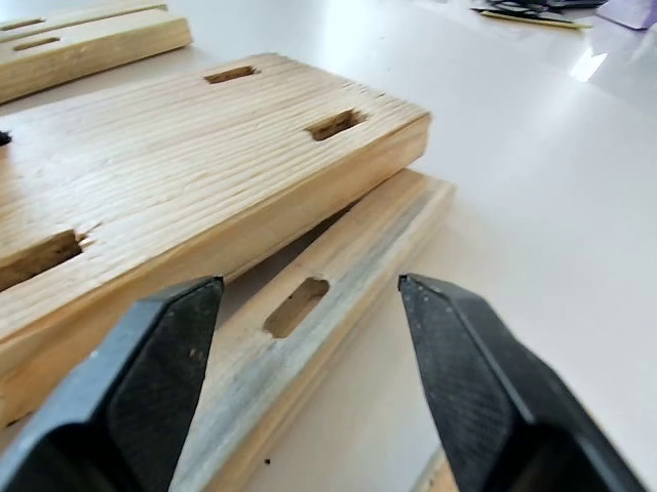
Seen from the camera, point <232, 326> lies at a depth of 115mm.
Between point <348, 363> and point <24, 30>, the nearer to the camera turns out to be point <348, 363>.
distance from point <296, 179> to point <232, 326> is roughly 64mm
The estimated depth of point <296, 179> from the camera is 130mm.
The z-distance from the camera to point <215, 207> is 118mm.
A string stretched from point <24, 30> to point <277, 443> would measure 350mm.
